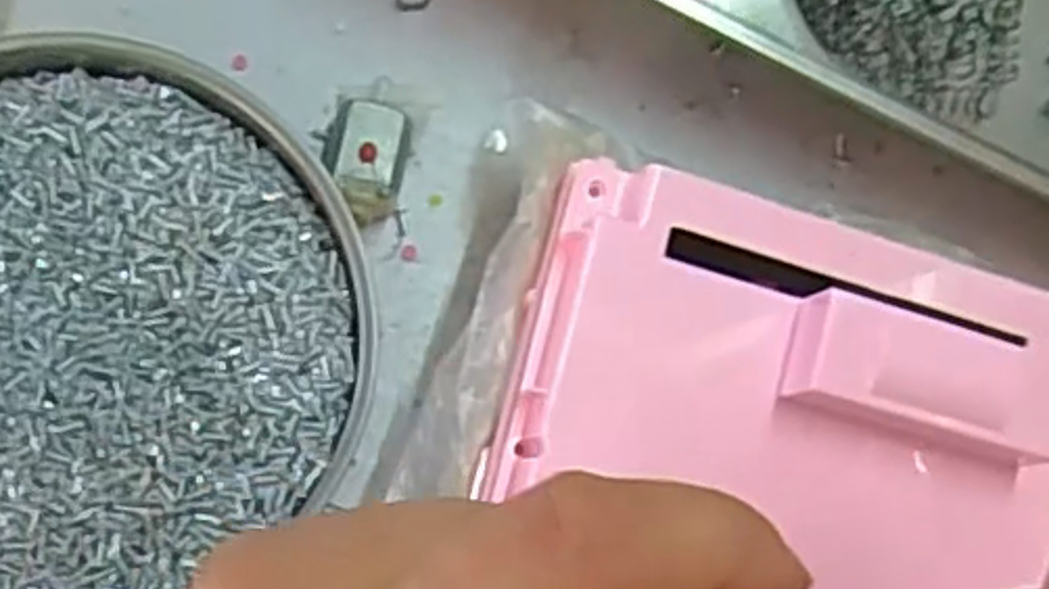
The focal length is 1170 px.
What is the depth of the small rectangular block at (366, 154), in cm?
29.3
